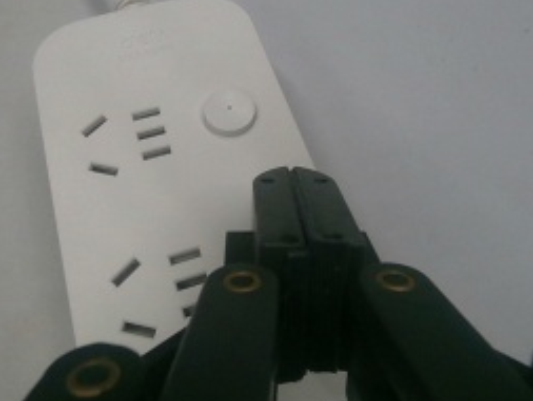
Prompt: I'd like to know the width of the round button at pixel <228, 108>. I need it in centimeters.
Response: about 1.4 centimeters

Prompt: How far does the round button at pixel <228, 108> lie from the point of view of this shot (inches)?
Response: about 5.0 inches

